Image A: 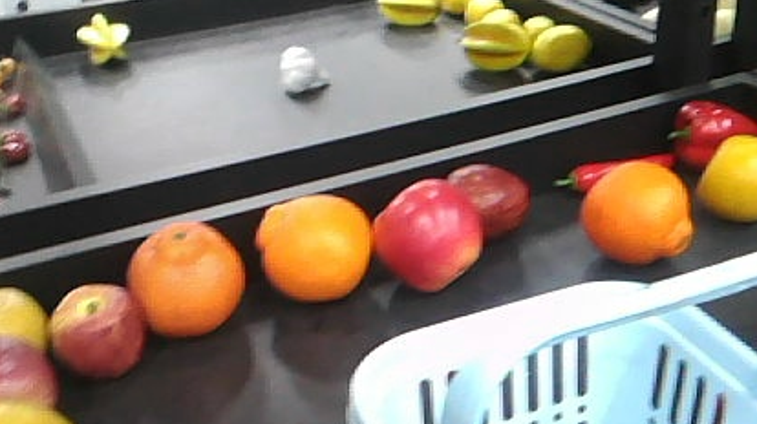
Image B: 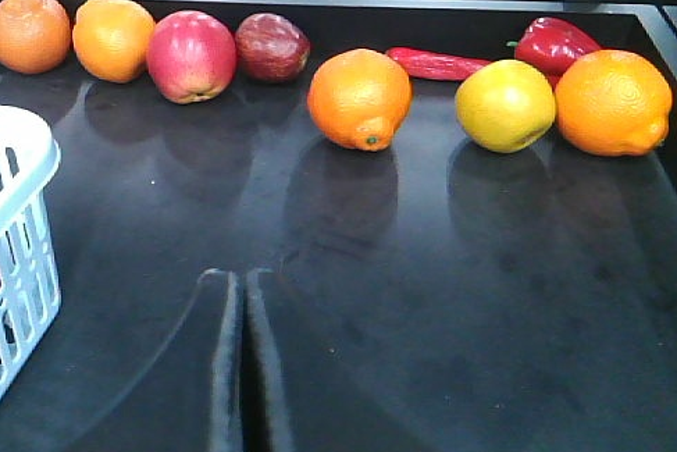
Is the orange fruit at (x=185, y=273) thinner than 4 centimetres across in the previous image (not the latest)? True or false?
False
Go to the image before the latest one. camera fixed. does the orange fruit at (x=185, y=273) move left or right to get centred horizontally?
right
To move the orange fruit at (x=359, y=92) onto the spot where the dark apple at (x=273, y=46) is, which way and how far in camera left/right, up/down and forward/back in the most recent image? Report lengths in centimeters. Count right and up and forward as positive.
-7.0, +5.7, +11.1
